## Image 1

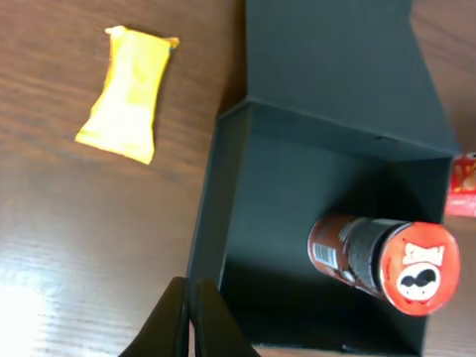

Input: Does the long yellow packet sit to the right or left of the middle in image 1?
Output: left
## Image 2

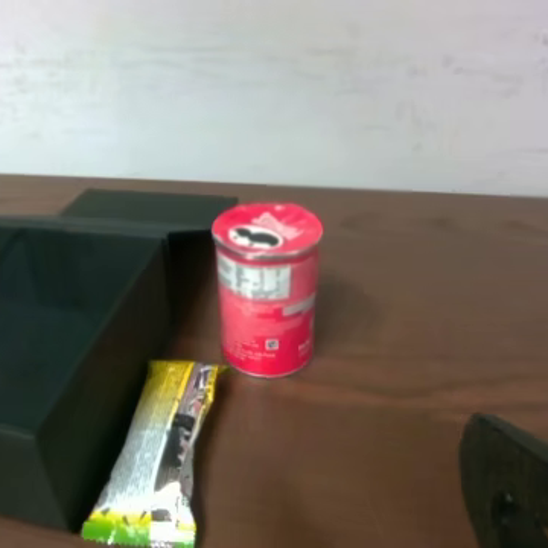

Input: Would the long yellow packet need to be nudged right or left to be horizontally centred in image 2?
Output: right
